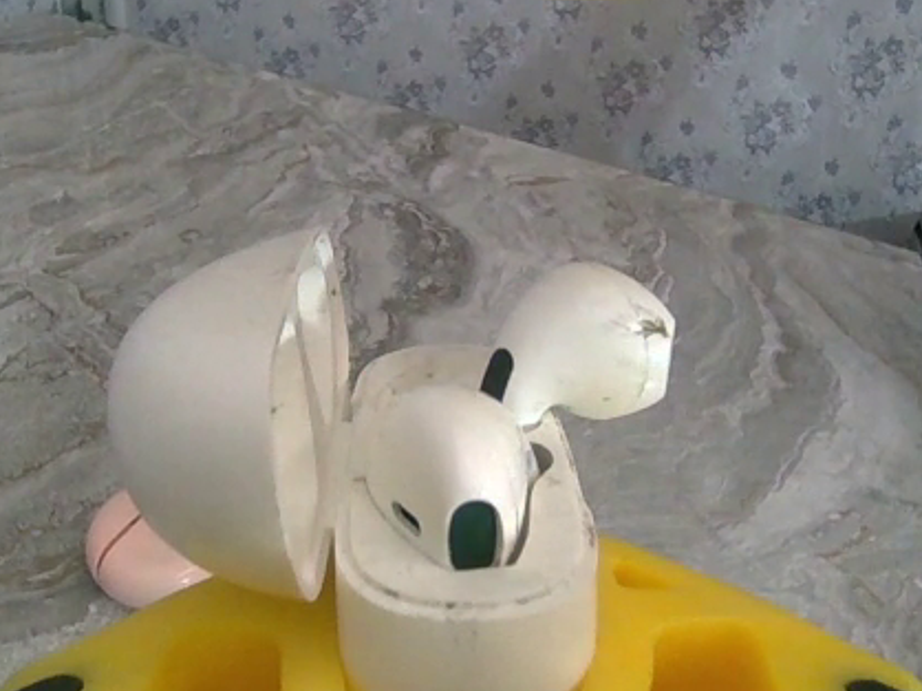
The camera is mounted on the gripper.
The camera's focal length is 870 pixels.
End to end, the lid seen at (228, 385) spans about 0.025 meters.
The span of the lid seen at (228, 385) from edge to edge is 0.018 meters.
